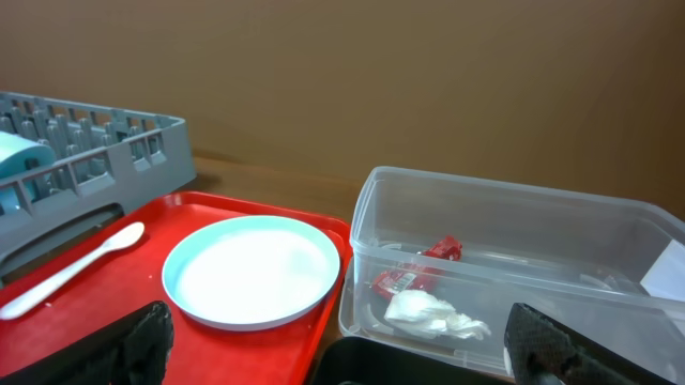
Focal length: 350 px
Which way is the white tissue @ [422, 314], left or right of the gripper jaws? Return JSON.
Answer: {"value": "right"}
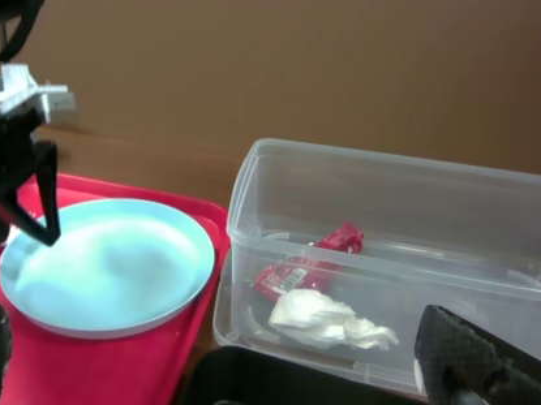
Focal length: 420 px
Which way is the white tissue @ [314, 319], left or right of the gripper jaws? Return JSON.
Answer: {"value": "right"}
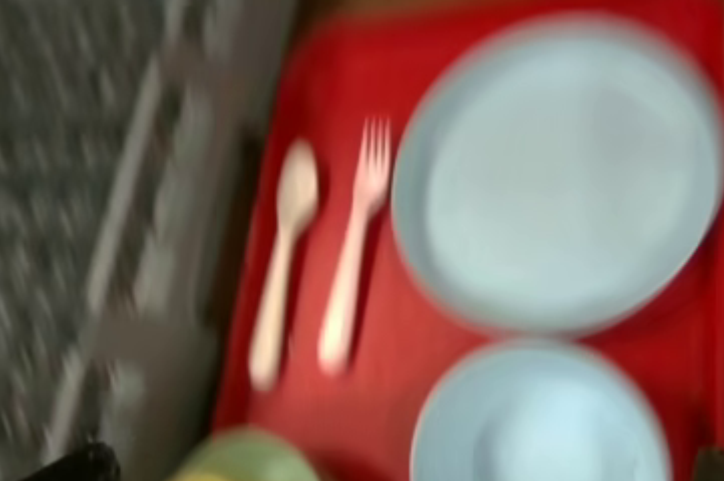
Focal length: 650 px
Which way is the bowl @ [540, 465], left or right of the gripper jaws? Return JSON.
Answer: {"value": "right"}
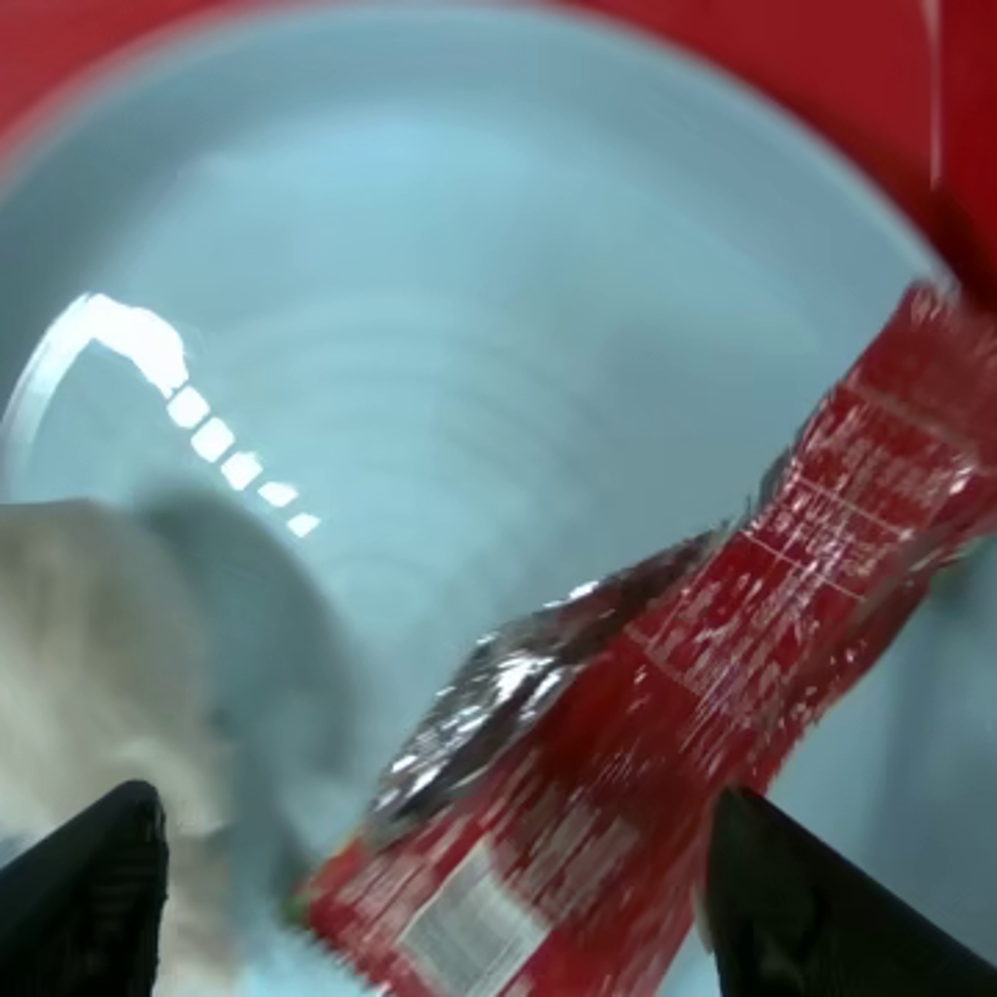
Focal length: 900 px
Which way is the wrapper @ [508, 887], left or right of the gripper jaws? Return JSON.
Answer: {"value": "right"}
